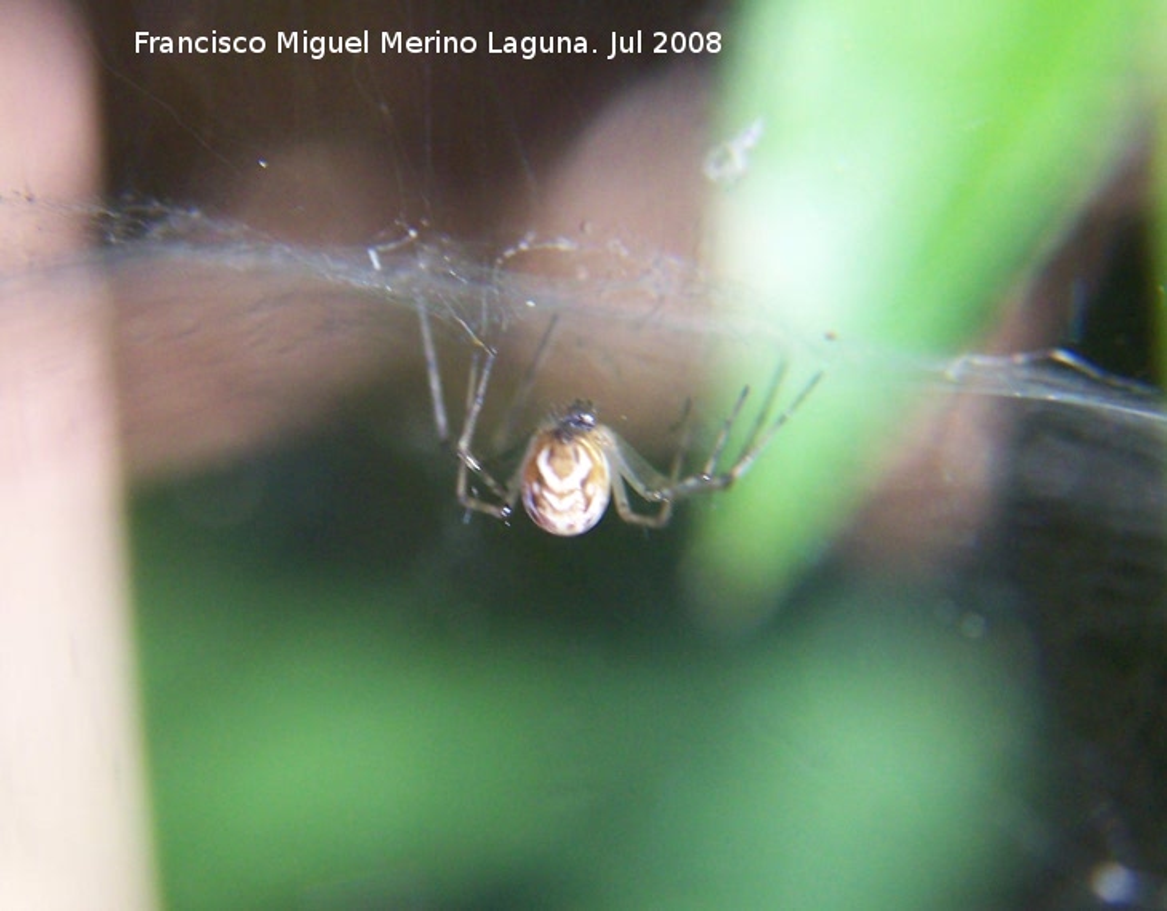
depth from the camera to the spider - 38 millimeters
